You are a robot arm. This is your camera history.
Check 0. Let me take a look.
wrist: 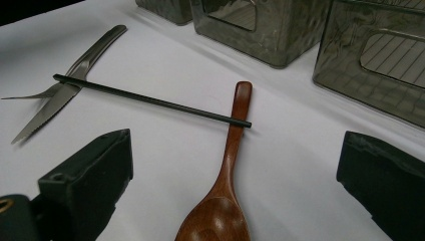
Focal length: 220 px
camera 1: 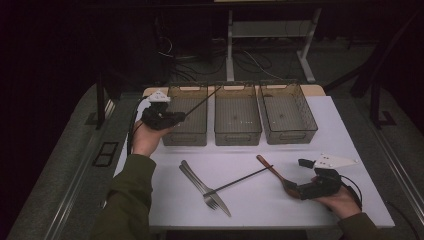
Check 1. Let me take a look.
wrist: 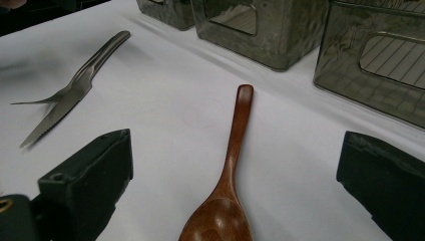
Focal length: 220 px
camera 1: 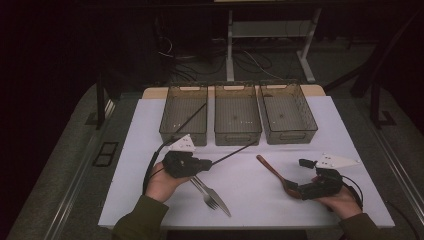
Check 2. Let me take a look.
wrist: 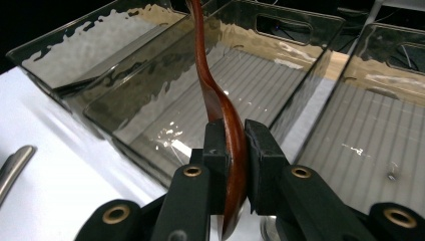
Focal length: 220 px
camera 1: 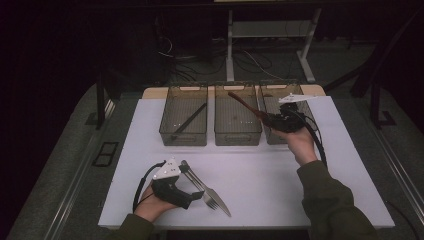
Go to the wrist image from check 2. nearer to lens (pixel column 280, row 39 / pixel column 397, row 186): pixel column 397, row 186
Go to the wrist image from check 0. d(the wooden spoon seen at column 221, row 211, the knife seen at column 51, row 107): 0.211 m
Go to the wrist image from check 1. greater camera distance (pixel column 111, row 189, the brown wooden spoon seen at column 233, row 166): the brown wooden spoon seen at column 233, row 166
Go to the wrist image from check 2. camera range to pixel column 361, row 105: 0.259 m
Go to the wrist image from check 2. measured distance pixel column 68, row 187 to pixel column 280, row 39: 0.326 m
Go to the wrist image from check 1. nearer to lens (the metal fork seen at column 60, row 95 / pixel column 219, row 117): pixel column 219, row 117
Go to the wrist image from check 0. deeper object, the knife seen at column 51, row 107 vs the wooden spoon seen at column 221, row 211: the knife
